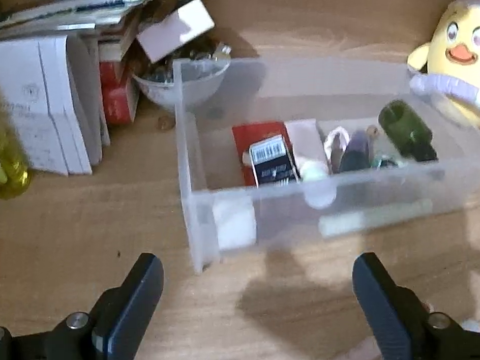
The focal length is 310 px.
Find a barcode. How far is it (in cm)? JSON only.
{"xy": [268, 149], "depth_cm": 23.0}
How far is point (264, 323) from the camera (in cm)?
18.3
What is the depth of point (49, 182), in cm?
24.7
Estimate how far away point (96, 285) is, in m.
0.188
